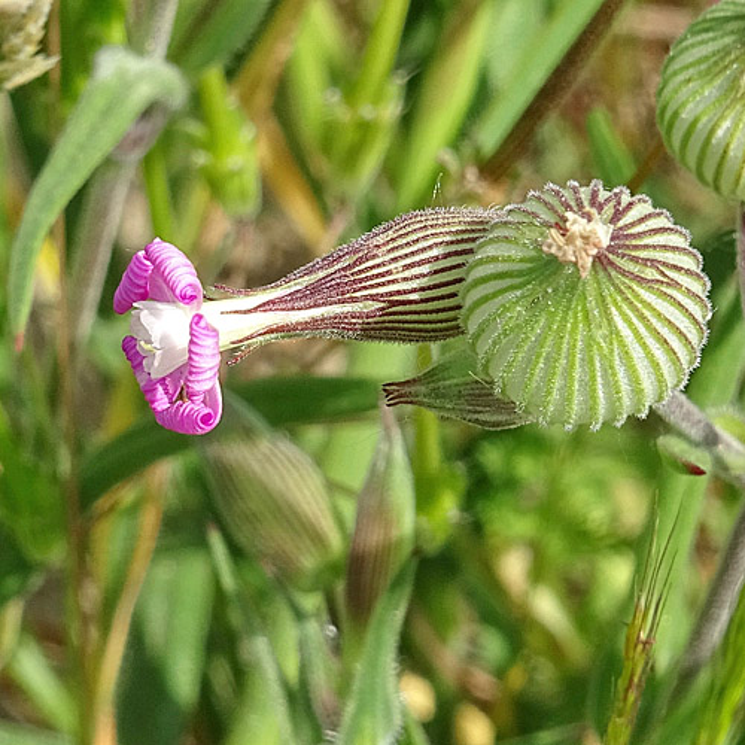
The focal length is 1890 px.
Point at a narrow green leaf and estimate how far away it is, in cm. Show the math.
Location: (257, 395)
Edge pixels: (84, 470), (373, 380)
Span in pixels = √((373 - 84)² + (470 - 380)²) = 303 px
True span ≈ 1.7 cm
Distance = focal length · true span / span in pixels = 1890 · 1.7 / 303 = 10.6 cm
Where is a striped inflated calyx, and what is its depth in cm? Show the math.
Location: (379, 282)
Edge pixels: (236, 341), (486, 231)
Span in pixels = √((486 - 236)² + (341 - 231)²) = 273 px
True span ≈ 1.2 cm
Distance = focal length · true span / span in pixels = 1890 · 1.2 / 273 = 8.3 cm
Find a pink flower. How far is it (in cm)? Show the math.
Location: (292, 307)
Edge pixels: (125, 352), (486, 233)
Span in pixels = √((486 - 125)² + (352 - 233)²) = 380 px
True span ≈ 1.7 cm
Distance = focal length · true span / span in pixels = 1890 · 1.7 / 380 = 8.5 cm
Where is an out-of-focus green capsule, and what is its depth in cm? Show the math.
Location: (382, 523)
Edge pixels: (362, 625), (392, 414)
Span in pixels = √((392 - 362)² + (625 - 414)²) = 213 px
True span ≈ 1.1 cm
Distance = focal length · true span / span in pixels = 1890 · 1.1 / 213 = 9.8 cm
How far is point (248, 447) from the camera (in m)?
0.101
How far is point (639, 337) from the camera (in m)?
0.077
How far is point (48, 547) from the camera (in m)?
0.109
